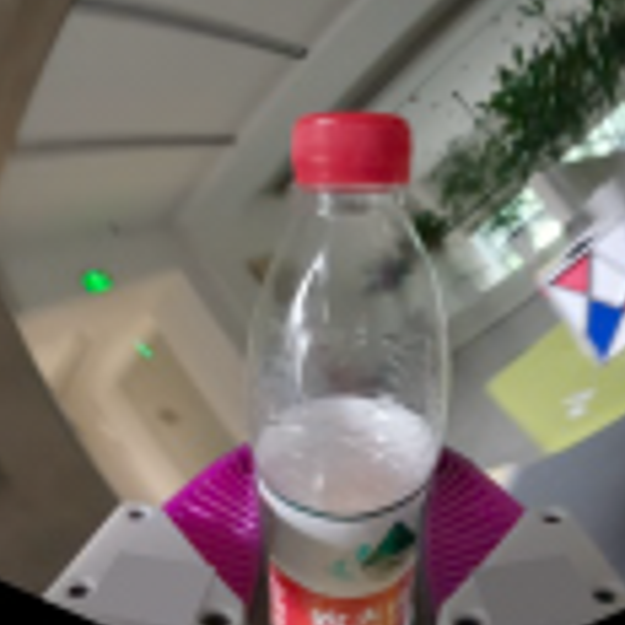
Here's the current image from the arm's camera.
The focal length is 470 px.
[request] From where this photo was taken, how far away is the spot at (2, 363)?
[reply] 3.180 meters
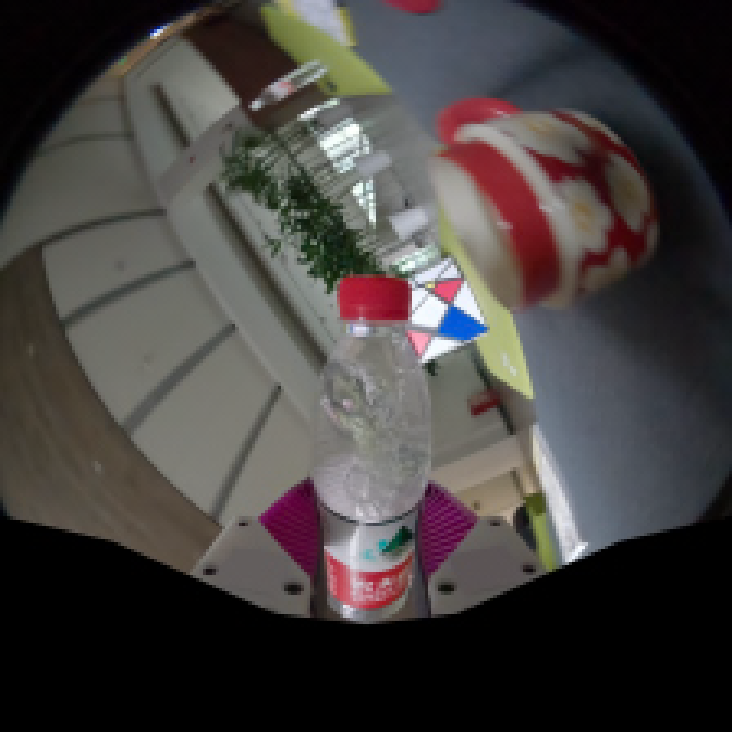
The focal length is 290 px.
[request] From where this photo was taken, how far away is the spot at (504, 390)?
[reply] 4.081 meters
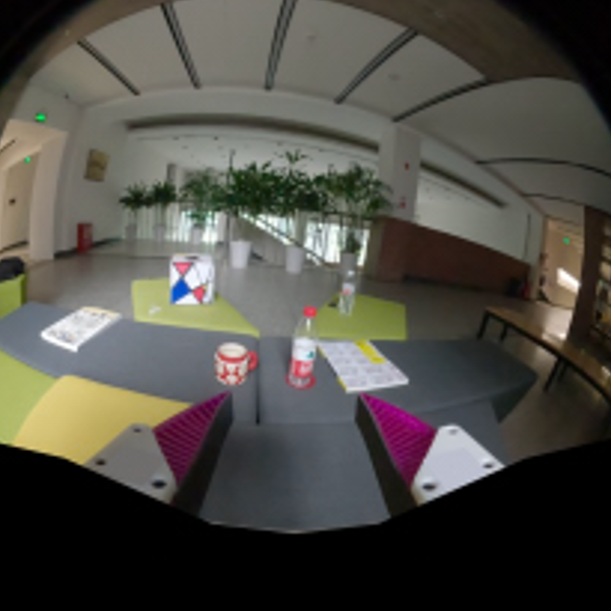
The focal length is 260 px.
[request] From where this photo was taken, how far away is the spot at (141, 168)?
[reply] 5.779 meters
